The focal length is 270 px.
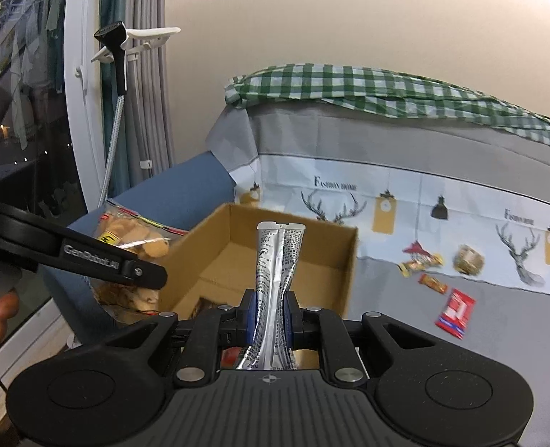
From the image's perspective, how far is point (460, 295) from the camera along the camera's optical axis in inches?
17.64

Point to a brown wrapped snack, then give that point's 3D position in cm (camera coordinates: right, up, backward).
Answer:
(468, 258), at (45.9, -7.8, -51.1)

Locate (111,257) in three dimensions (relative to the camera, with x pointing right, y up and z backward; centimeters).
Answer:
(-10.7, -2.1, -15.2)

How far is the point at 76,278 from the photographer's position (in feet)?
0.96

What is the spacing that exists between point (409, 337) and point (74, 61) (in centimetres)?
123.3

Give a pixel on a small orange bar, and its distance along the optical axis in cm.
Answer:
(433,282), 47.9 cm

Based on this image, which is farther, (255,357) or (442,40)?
(442,40)

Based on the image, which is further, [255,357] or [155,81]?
[155,81]

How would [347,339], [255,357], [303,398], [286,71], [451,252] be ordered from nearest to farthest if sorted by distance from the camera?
[303,398], [347,339], [255,357], [451,252], [286,71]

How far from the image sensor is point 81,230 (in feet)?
1.19

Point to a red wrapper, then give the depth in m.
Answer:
(455, 312), 0.407 m

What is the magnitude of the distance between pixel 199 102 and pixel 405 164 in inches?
30.12

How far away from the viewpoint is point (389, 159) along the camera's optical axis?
0.65 metres

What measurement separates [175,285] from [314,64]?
27.23 inches

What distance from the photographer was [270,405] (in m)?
0.05

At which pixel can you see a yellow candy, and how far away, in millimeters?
(418, 262), 520 millimeters

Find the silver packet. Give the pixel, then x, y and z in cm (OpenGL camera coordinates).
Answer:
(276,266), at (0.1, -2.4, -14.7)

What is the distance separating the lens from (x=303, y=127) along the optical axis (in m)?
0.69

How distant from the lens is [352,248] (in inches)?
17.75

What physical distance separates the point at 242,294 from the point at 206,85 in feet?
2.67

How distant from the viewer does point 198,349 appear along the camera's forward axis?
6.6cm

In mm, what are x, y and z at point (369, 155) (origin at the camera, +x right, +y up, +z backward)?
(248, 179, -666)
